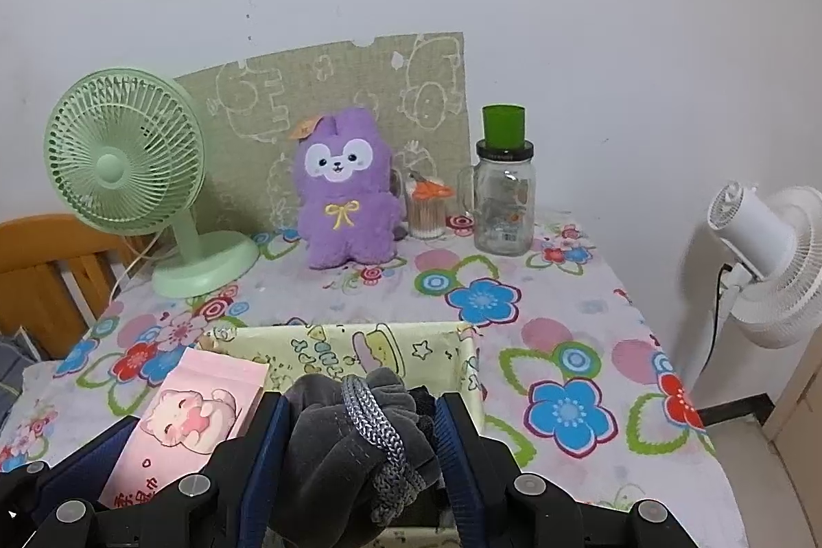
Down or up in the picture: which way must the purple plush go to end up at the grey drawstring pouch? down
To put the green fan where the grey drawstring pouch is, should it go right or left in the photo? right
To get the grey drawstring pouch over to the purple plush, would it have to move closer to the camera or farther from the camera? farther
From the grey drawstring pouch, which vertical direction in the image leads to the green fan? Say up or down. up
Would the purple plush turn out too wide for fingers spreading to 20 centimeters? no
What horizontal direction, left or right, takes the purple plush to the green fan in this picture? left
